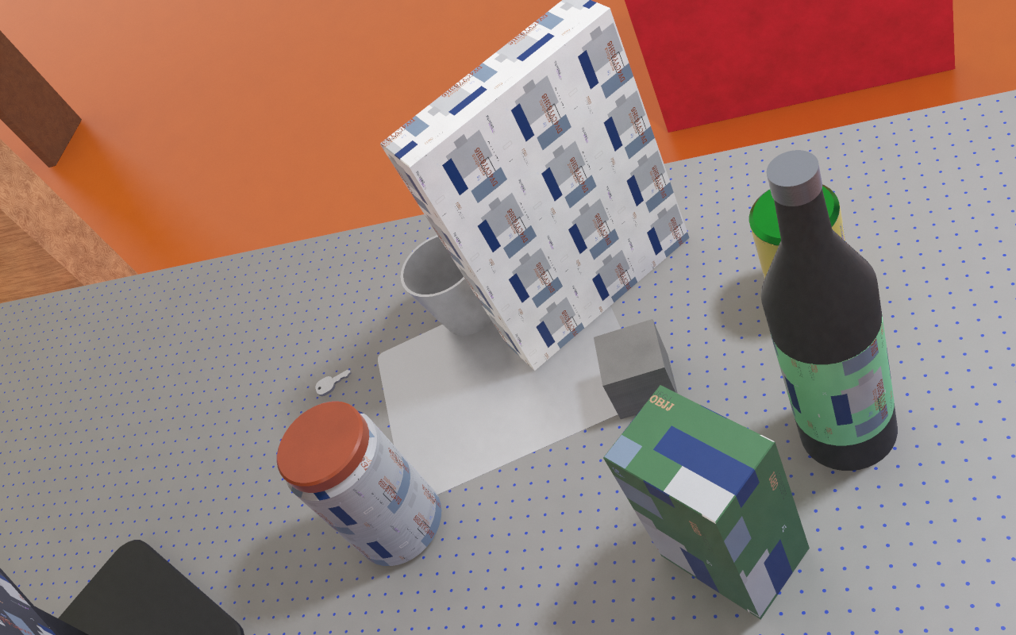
Quick one: depth of the block @ 633,366? Report lengths in centimetres. -> 82.5 cm or so.
Camera distance of the bottle @ 826,326? Report lengths in centimetres. -> It's about 61.7 cm away.
Tell me how far it is between the box @ 544,178 and the block @ 633,366. Report lengths in centimetres. -> About 18.0 cm apart.
